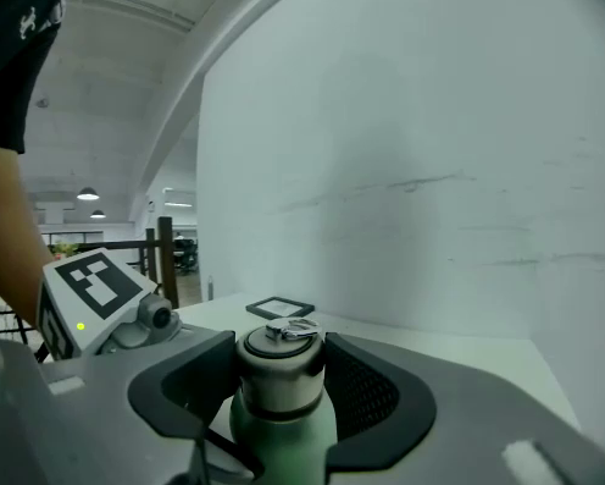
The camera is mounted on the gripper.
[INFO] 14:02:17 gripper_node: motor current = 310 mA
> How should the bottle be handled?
Keep upright, grip firmly
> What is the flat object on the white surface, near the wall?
It is a small flat rectangle with a dark border and a lighter center.
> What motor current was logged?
310 mA
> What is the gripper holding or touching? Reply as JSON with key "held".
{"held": "green bottle"}
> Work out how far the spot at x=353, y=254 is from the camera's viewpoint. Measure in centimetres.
41 cm
